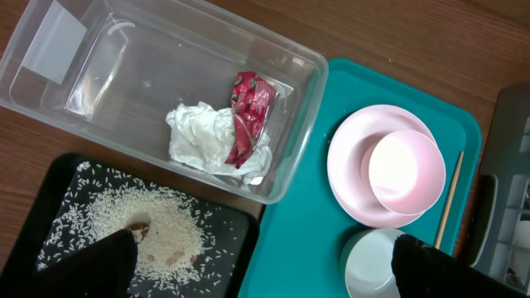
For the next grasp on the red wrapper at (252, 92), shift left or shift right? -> That's left.
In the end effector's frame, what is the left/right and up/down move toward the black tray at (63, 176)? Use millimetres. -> Aligning the claw with the black tray at (63, 176) in gripper coordinates takes 268 millimetres left and 115 millimetres down.
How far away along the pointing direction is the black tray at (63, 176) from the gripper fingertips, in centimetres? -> About 23.0 centimetres, forward only.
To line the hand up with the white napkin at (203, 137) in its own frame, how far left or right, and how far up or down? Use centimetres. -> Move the gripper 7.9 centimetres left and 6.4 centimetres down.
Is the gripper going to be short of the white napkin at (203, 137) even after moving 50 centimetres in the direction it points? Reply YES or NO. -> NO
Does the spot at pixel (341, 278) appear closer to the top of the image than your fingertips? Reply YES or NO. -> NO.
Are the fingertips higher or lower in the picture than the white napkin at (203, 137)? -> The fingertips are lower in the picture.
